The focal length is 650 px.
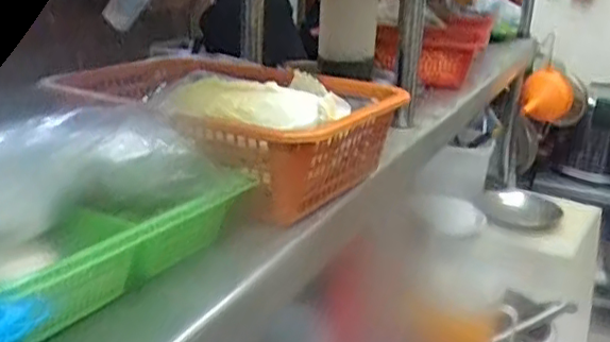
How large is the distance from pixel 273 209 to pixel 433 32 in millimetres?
919

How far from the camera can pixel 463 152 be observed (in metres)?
1.684

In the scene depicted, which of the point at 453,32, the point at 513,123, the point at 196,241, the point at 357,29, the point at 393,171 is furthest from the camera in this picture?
the point at 513,123

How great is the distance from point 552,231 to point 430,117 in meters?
0.772

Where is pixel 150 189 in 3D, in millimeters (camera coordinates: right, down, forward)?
(-108, 13, 454)

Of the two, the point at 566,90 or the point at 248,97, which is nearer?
the point at 248,97

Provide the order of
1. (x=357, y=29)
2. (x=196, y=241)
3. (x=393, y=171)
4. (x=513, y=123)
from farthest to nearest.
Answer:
(x=513, y=123) → (x=393, y=171) → (x=357, y=29) → (x=196, y=241)

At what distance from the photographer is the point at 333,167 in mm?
562

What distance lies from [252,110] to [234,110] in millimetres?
15

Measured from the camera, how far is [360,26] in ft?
2.475

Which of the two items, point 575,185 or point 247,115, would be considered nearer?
point 247,115

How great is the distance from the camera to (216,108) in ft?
1.740

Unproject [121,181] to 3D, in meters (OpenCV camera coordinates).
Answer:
(-0.122, 0.007, 0.434)

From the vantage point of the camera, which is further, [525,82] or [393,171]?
[525,82]

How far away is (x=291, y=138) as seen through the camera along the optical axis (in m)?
0.490

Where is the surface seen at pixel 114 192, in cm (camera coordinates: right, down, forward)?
(-12.9, 1.5, 44.2)

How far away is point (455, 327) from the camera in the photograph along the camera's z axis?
1.021m

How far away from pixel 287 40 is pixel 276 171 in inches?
18.13

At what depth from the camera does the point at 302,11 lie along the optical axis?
0.863m

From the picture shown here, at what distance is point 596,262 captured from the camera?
2.379 m

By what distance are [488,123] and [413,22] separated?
1.241 m

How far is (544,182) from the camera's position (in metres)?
2.450

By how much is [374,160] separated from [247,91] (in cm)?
15.1
